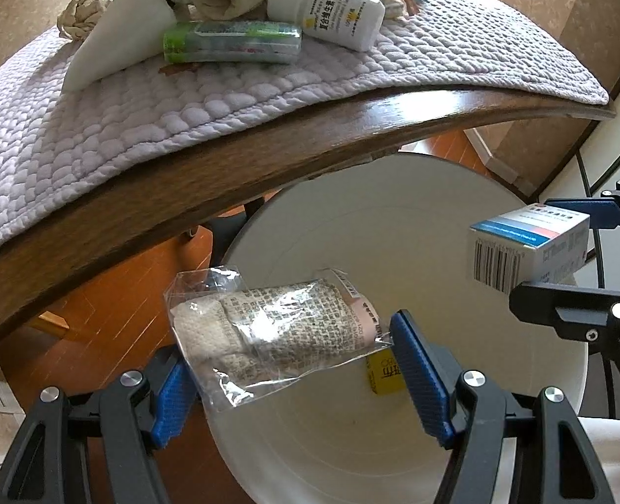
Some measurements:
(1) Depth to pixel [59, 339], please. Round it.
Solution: Approx. 0.77 m
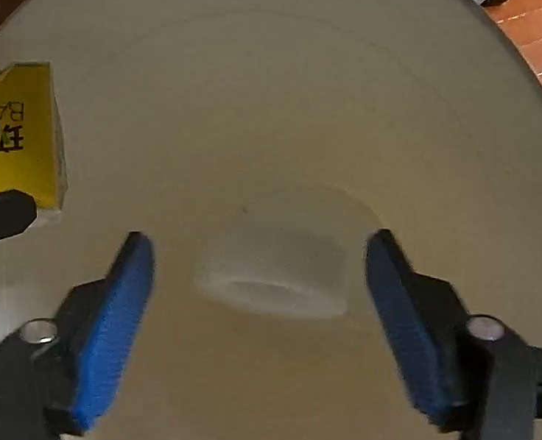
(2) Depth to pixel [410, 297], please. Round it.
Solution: Approx. 0.08 m
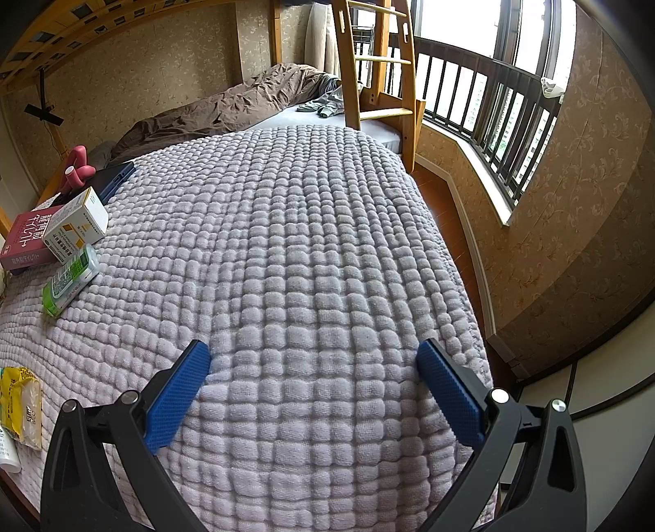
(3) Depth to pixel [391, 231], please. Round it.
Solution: Approx. 0.16 m
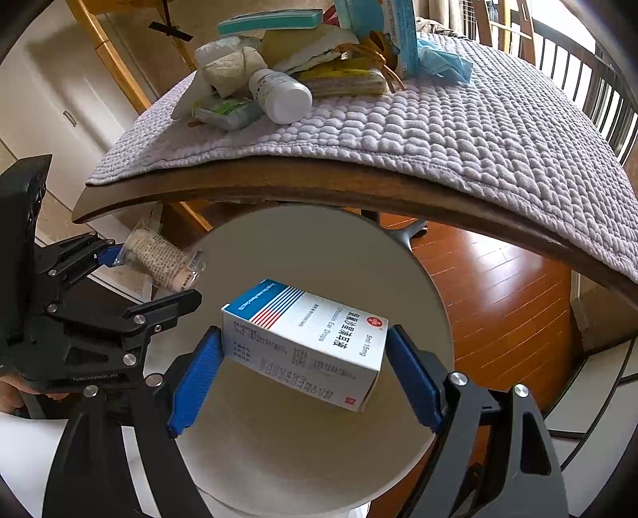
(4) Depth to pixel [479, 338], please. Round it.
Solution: Approx. 0.68 m
